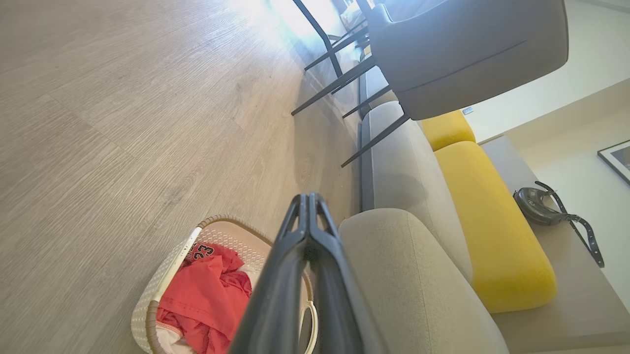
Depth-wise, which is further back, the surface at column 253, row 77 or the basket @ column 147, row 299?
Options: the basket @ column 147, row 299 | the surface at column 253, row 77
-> the surface at column 253, row 77
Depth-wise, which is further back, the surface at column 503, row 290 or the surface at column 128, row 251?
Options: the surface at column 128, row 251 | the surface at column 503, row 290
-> the surface at column 503, row 290
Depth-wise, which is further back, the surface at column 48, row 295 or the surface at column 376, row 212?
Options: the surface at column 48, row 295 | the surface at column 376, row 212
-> the surface at column 376, row 212
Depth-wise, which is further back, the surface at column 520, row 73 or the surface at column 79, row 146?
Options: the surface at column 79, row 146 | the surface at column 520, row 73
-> the surface at column 520, row 73
